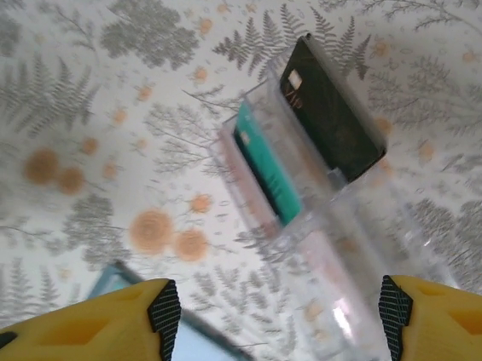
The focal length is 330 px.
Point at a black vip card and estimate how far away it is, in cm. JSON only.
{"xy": [345, 135], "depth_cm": 20.3}
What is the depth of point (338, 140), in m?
0.21
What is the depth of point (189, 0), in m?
0.37
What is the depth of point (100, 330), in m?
0.07
